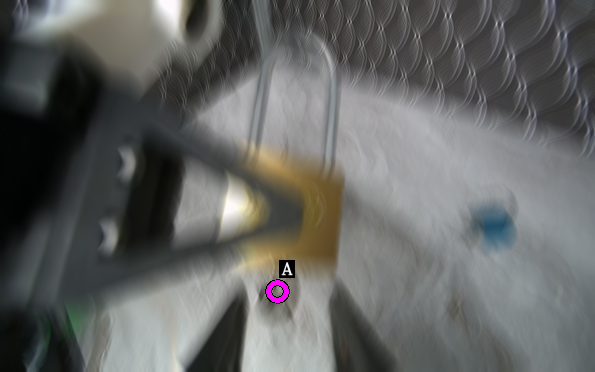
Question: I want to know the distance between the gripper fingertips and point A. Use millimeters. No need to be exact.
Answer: about 5 mm

